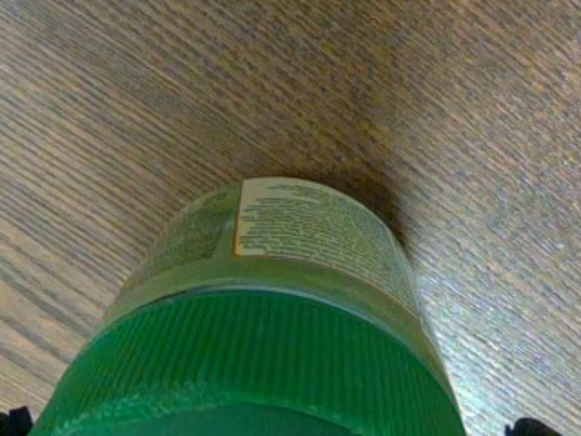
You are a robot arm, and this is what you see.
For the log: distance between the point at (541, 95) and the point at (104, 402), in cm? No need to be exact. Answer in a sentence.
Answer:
Measured point to point, the point at (541, 95) and the point at (104, 402) are 11 cm apart.
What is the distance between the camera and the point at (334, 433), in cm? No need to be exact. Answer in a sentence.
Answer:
From where the picture was taken, the point at (334, 433) is about 6 cm away.
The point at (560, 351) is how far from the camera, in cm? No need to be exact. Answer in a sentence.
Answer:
The distance from the camera to the point at (560, 351) is 15 cm.
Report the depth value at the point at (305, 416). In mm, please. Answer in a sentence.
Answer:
The point at (305, 416) sits 63 mm from the camera.
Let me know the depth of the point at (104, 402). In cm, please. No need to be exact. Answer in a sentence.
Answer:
The camera sees the point at (104, 402) at a depth of 7 cm.
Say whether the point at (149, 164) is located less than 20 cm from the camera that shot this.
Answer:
yes
